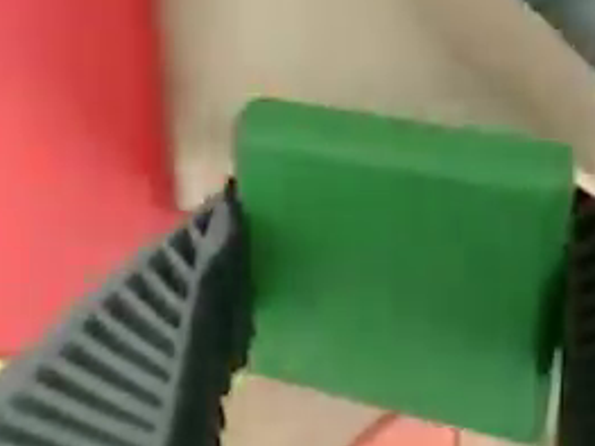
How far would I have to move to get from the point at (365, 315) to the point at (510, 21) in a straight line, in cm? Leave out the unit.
4
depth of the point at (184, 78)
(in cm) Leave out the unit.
13
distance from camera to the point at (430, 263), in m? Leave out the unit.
0.12
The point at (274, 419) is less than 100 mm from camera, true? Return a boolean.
false
